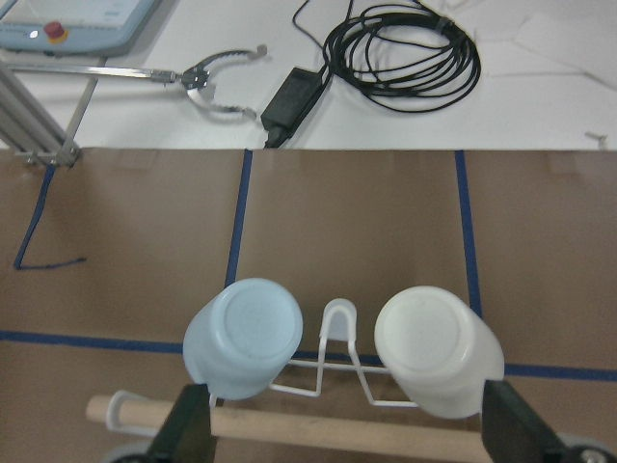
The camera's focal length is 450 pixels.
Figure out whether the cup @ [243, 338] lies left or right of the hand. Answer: Pretty sure it's left.
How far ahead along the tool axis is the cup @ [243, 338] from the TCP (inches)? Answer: Close to 4.4 inches.
